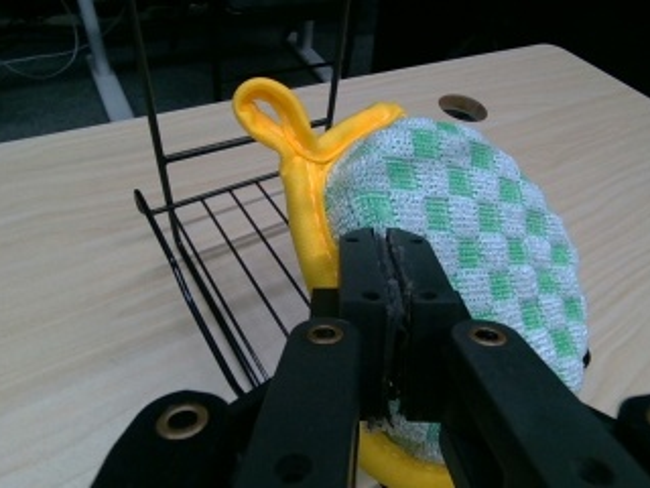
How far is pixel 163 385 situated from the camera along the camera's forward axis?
221mm

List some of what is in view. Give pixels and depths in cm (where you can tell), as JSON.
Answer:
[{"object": "wire rack", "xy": [218, 265]}, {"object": "pot holder", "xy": [462, 214], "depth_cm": 12.5}]

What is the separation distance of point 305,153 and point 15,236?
0.747 ft

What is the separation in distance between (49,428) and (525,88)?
512 millimetres

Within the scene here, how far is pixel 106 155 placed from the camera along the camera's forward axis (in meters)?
0.332

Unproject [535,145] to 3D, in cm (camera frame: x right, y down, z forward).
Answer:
(19.7, -9.2, 40.4)

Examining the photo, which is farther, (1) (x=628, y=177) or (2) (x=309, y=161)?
(1) (x=628, y=177)

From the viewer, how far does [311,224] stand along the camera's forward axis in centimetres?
12.4

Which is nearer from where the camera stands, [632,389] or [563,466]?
[563,466]

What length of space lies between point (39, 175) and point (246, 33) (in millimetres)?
1838

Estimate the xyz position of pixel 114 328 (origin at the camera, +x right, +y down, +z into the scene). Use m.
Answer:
(-0.112, 0.045, 0.239)

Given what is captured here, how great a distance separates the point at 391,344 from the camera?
0.082 metres

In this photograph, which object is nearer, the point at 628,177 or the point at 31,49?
the point at 628,177

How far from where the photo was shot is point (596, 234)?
1.079 feet

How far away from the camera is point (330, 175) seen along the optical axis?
0.437ft

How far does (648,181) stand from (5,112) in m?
1.758

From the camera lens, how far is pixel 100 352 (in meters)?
0.229

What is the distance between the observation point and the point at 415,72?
475 mm
